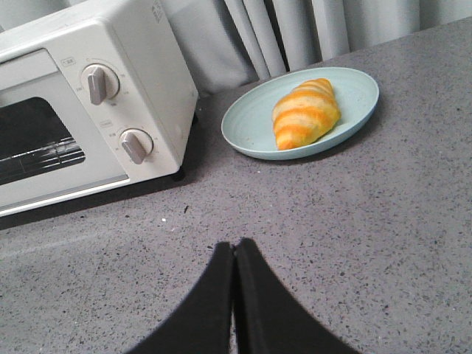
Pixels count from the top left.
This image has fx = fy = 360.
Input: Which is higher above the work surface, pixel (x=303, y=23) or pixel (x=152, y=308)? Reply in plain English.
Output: It's pixel (x=303, y=23).
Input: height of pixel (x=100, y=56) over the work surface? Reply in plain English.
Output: It's 177 millimeters up.
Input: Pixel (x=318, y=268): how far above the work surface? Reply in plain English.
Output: It's 0 millimeters up.
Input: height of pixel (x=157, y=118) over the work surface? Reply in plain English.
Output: It's 95 millimeters up.
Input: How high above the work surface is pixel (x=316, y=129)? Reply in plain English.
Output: Its height is 20 millimeters.
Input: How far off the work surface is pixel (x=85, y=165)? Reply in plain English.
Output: It's 66 millimeters up.
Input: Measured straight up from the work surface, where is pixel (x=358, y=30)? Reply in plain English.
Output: It's 19 millimeters up.
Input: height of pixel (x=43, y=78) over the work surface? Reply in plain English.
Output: It's 173 millimeters up.
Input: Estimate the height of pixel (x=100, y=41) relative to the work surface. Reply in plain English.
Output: It's 189 millimeters up.
